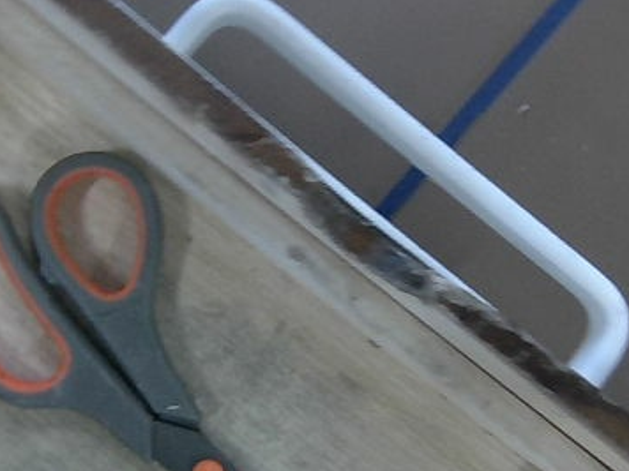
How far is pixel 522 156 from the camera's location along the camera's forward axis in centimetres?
39.1

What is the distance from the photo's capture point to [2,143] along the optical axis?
26.3 cm

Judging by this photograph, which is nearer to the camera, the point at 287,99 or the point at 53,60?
the point at 53,60

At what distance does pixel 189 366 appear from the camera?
0.267 metres

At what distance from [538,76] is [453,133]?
0.159 ft

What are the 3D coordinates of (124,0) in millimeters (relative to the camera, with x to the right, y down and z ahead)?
(-87, -108, 379)

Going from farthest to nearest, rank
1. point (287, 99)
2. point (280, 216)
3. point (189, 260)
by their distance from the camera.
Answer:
point (287, 99) → point (189, 260) → point (280, 216)

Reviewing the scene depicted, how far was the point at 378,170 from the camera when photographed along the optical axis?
0.387 metres

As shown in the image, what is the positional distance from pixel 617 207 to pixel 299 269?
216mm

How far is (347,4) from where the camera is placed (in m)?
0.385

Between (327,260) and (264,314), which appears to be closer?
(327,260)

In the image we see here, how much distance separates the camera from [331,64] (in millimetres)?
239

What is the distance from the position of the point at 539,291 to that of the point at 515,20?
0.424ft

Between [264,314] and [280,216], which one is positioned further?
[264,314]

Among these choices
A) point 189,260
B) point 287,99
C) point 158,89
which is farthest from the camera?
point 287,99

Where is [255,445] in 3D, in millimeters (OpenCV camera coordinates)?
(-19, 69, 267)

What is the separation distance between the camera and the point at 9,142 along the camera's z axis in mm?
264

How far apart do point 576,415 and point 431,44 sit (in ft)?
0.722

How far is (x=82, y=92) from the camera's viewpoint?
0.240 meters

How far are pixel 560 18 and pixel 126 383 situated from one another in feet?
0.875

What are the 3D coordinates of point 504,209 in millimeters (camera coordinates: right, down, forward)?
(56, -8, 244)

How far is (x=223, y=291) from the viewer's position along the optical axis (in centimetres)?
27.0

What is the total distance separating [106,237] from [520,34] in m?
0.227
